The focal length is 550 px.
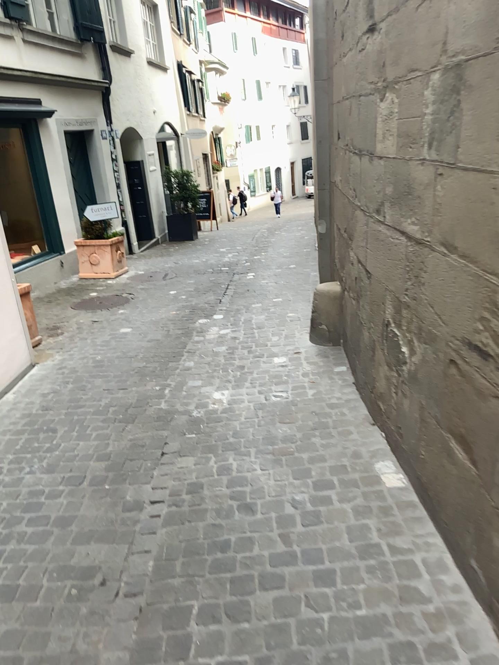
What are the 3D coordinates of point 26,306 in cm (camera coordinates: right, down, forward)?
(-178, -15, 443)

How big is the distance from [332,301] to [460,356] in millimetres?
2536

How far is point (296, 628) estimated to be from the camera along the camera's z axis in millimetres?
1793

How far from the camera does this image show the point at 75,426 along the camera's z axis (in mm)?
3330

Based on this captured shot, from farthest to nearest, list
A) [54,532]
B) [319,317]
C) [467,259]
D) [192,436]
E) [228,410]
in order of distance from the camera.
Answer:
[319,317], [228,410], [192,436], [54,532], [467,259]

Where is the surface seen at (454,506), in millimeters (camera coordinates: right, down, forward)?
(705, 619, 1887)

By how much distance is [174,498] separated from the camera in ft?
8.42

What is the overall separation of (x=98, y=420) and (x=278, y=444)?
1.16 metres

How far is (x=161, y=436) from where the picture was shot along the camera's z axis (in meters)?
3.16

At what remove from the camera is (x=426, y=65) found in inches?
77.6

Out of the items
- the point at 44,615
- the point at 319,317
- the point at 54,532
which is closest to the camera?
the point at 44,615

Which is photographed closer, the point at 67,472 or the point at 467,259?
the point at 467,259

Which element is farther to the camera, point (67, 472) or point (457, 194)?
point (67, 472)

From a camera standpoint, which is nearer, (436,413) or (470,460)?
(470,460)

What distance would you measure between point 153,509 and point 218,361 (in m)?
1.81

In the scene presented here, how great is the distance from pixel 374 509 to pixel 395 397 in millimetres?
561

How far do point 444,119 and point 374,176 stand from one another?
94 cm

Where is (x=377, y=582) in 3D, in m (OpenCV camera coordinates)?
(0.45, 0.90, 1.94)

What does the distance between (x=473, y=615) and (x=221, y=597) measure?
0.84m

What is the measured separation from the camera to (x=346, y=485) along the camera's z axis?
251 centimetres

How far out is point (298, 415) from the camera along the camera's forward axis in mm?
3227

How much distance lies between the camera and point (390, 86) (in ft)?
7.96

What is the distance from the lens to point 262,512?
2406 mm
